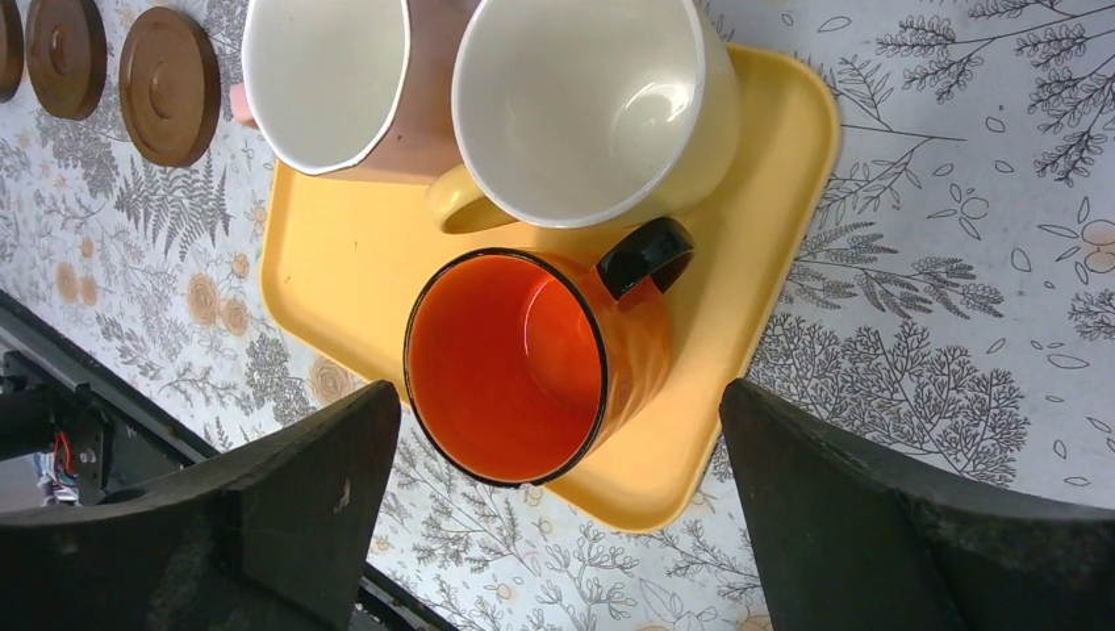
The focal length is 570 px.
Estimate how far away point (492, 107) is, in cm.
18.8
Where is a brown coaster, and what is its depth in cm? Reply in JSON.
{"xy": [67, 53], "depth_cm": 47.0}
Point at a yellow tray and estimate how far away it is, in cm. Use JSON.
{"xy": [354, 243], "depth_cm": 34.7}
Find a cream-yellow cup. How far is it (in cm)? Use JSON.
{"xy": [597, 88], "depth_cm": 23.4}
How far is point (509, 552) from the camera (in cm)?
32.4
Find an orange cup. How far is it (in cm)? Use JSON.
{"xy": [535, 354], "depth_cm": 28.8}
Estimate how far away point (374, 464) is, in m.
0.129
